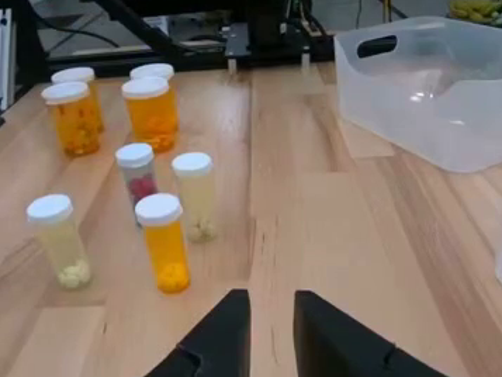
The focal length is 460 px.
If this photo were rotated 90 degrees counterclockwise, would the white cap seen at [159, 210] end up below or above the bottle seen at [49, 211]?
above

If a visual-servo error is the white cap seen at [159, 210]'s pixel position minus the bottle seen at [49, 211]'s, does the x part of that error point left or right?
right

